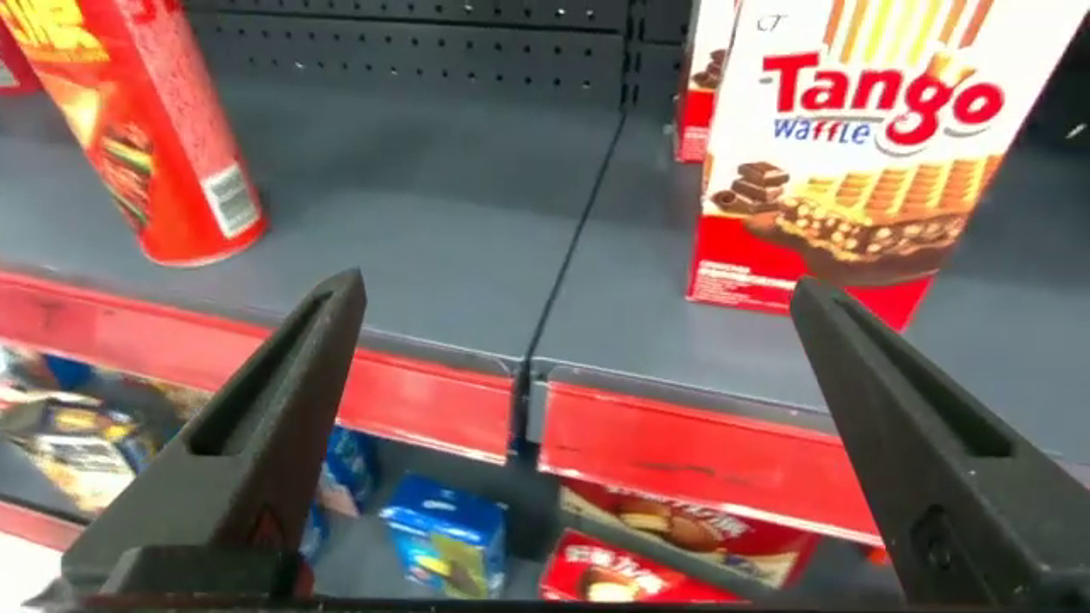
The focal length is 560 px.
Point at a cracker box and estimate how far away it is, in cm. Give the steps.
Pixel: (891, 85)
Edge pixels: (714, 126), (999, 166)
Size in pixels = √((999 − 714)² + (166 − 126)²) = 288 px
Real size ≈ 10.2 cm
Depth = focal length × real size / size in pixels = 560 × 10.2 / 288 = 19.8 cm
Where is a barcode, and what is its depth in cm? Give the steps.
Pixel: (225, 186)
Edge pixels: (219, 174), (244, 230)
Size in pixels = √((244 − 219)² + (230 − 174)²) = 61 px
Real size ≈ 3.2 cm
Depth = focal length × real size / size in pixels = 560 × 3.2 / 61 = 29.4 cm
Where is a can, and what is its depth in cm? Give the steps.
Pixel: (111, 51)
Edge pixels: (83, 148), (207, 72)
Size in pixels = √((207 − 83)² + (148 − 72)²) = 145 px
Real size ≈ 6.9 cm
Depth = focal length × real size / size in pixels = 560 × 6.9 / 145 = 26.6 cm
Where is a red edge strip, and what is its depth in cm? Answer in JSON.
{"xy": [699, 457], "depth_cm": 23.0}
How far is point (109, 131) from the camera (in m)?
0.264
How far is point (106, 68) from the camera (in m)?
0.249
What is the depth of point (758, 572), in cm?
55.9
